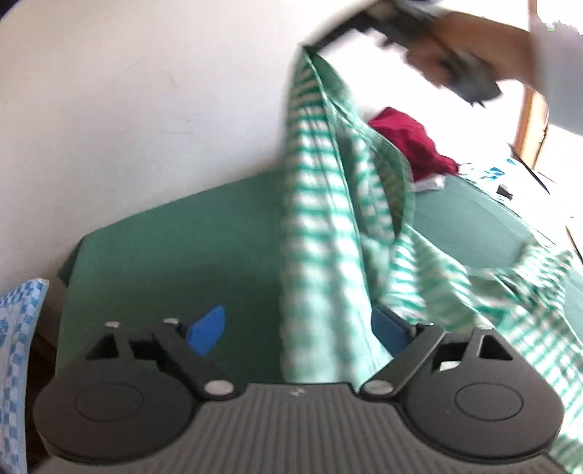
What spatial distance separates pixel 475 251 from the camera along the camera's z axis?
34.3cm

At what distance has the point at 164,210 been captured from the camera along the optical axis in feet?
1.58

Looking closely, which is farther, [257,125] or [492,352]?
[257,125]

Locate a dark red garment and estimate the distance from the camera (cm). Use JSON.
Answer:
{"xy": [412, 142], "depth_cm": 44.5}

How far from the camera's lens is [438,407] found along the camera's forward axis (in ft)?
0.16

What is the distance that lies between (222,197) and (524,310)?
0.53m

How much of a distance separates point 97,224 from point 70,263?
0.398 ft

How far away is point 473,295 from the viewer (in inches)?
10.88

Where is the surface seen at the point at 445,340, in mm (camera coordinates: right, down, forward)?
(55, 33, 86)

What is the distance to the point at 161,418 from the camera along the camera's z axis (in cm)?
4.7

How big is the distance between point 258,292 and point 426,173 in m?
0.37

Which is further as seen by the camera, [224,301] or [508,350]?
[224,301]

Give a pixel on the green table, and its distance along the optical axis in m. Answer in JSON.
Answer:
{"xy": [175, 248], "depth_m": 0.393}

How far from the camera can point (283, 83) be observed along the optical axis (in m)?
0.43

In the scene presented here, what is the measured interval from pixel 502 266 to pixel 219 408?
0.41 metres

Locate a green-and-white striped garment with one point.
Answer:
(321,219)

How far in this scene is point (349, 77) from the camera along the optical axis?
1.547ft

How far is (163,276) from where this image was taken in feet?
1.15

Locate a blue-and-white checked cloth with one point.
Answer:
[15, 346]

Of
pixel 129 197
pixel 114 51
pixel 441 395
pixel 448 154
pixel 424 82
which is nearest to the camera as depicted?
pixel 441 395

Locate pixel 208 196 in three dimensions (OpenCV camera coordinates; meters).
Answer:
(-0.170, -0.103, 0.504)
